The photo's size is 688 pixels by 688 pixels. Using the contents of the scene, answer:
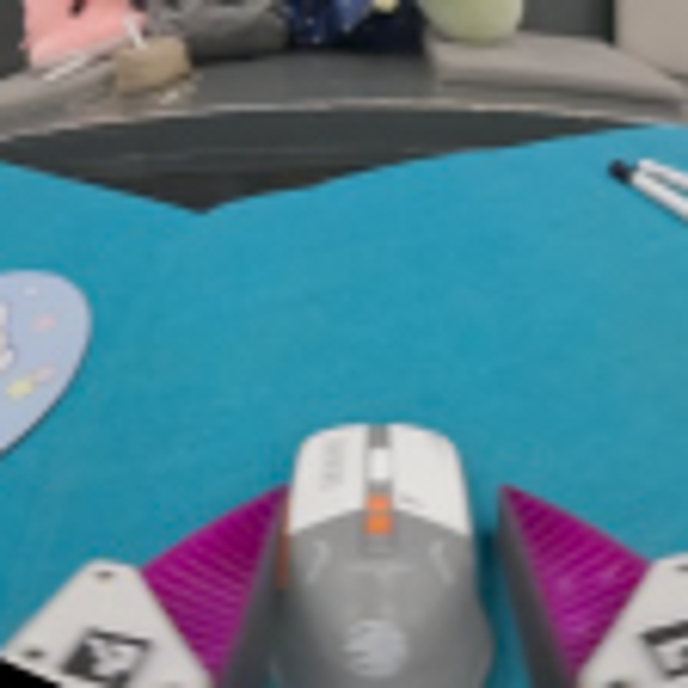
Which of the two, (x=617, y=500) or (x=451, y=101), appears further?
(x=451, y=101)

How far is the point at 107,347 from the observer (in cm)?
28.8

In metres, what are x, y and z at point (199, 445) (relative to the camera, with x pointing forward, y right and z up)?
(0.233, -0.065, -0.046)

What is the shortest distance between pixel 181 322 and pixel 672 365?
28.1cm

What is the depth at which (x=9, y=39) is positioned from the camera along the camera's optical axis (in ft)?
3.499

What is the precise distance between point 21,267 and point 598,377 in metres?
0.409

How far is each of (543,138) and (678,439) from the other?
1.887 feet

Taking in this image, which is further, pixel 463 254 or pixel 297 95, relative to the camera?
pixel 297 95

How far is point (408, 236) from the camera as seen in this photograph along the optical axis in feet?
1.216

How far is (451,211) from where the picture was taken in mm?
400

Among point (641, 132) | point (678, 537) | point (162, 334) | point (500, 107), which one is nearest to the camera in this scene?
point (678, 537)

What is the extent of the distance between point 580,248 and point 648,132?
39.4cm

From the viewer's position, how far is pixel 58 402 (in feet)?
0.834

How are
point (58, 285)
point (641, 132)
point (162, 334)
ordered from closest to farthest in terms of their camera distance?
point (162, 334), point (58, 285), point (641, 132)

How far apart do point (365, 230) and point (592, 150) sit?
1.042ft

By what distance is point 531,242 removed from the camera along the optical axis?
0.360 metres

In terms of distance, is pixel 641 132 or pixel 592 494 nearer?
pixel 592 494

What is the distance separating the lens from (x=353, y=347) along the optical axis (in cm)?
28.2

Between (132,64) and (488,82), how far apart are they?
0.619m

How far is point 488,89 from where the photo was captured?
2.377ft

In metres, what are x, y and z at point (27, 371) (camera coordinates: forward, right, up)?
(0.270, -0.183, -0.020)

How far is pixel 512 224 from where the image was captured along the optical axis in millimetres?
382

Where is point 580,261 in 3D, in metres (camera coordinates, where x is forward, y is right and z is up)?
(0.340, 0.161, 0.055)
